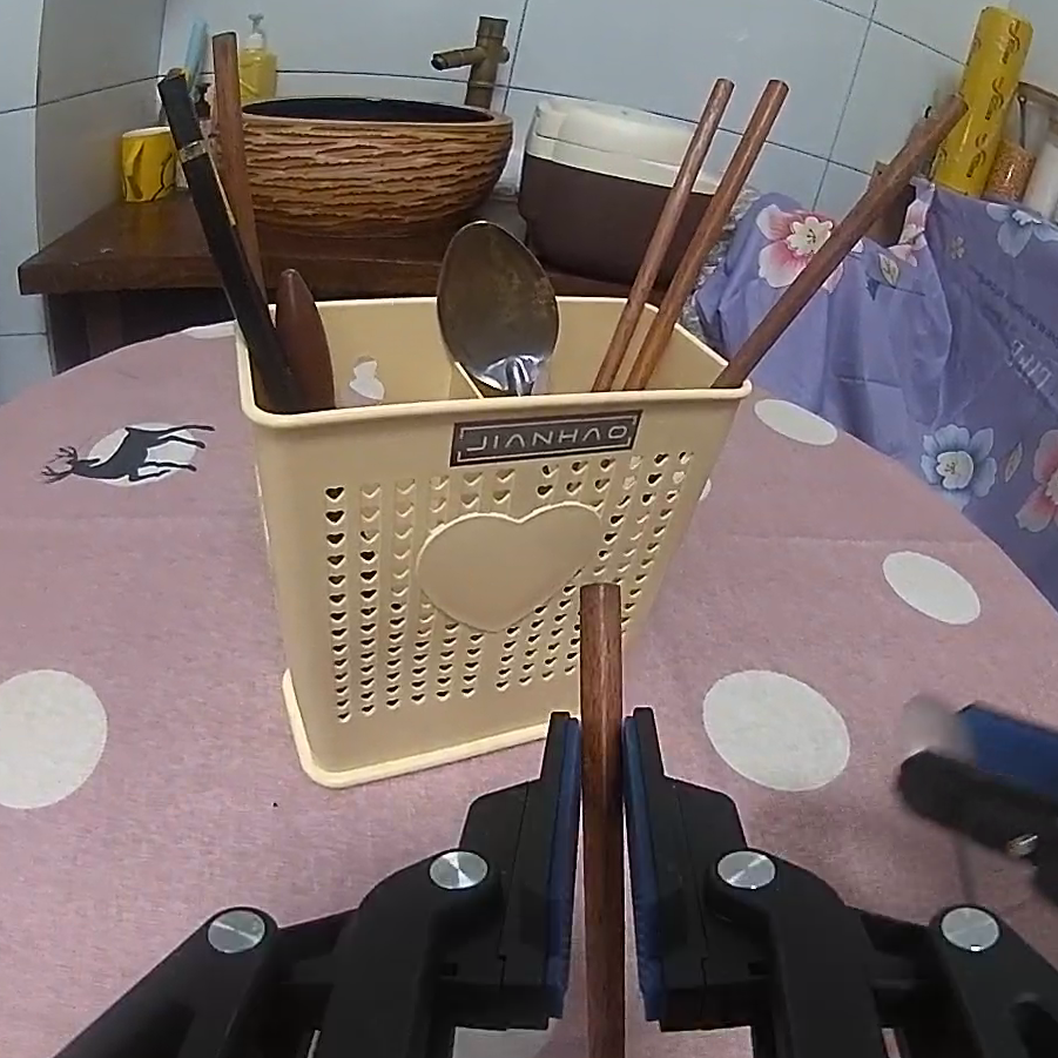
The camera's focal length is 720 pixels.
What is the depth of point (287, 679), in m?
0.267
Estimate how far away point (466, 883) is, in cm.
7.5
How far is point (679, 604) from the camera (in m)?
0.360
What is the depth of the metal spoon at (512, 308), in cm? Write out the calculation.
Actual size ~ 3.8 cm
Opposite edges: (436, 308), (558, 308)
Size in pixels = 558 - 436 = 122 px
Distance from the camera = focal length * actual size / size in pixels = 720 * 3.8 / 122 = 22.4 cm
